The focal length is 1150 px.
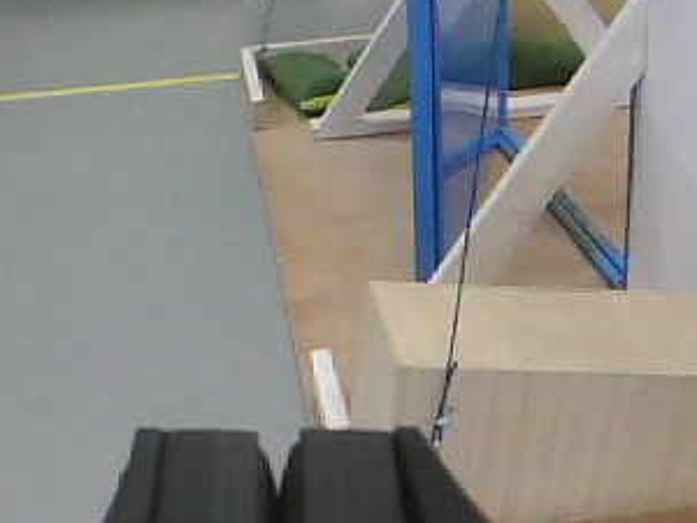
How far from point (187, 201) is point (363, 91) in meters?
0.556

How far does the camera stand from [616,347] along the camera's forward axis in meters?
1.386

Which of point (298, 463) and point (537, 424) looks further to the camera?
point (537, 424)

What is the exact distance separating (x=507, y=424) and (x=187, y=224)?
132.0 cm

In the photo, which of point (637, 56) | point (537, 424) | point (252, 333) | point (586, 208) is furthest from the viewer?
point (586, 208)

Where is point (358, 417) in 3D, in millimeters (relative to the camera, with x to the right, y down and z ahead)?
(13, 201, 1503)

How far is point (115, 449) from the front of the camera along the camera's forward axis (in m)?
1.738

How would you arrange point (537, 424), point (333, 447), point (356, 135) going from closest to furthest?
1. point (333, 447)
2. point (537, 424)
3. point (356, 135)

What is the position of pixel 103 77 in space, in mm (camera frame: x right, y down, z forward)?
(-778, -584, 3587)

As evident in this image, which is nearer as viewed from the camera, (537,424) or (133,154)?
(537,424)

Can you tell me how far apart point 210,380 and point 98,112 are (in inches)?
61.71

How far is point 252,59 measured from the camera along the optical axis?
337.8 centimetres

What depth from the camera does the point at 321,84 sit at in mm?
3070

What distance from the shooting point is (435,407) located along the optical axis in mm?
1319

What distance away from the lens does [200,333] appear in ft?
6.804

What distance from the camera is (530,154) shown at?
181.2cm

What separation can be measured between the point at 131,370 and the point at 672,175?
3.077ft

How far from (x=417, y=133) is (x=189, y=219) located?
80.2 cm

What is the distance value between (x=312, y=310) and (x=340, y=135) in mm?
916

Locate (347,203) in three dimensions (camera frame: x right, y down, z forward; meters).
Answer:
(-0.003, -0.129, 2.542)

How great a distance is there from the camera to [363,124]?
2920 millimetres

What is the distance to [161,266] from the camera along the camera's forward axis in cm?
233.6
